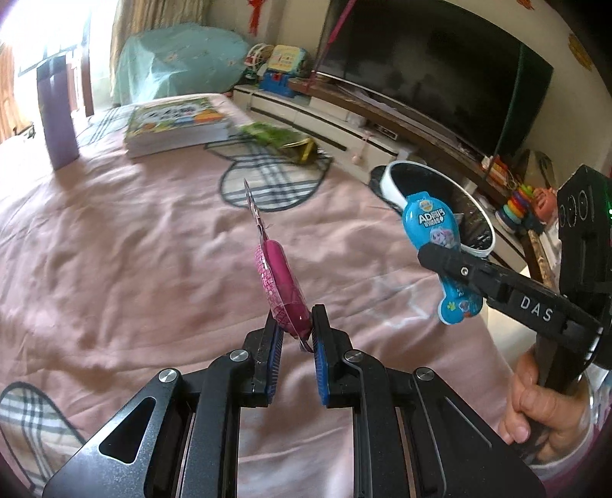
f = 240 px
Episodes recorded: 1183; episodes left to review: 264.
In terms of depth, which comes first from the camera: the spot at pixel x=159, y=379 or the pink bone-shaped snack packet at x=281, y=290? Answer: The spot at pixel x=159, y=379
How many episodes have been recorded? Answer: A total of 1183 episodes have been recorded.
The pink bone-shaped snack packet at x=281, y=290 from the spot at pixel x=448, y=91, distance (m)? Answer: 1.282 m
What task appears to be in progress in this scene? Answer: Grippers appear to be picking up small packaged items, possibly to tidy the table by placing them in the nearby bin.
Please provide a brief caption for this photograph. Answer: Gripper holding a pink packet above a covered table
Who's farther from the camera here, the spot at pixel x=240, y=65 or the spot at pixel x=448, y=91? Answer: The spot at pixel x=240, y=65
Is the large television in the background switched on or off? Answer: The television appears to be switched off, as its screen is dark.
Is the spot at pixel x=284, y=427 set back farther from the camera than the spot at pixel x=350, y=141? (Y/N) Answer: N
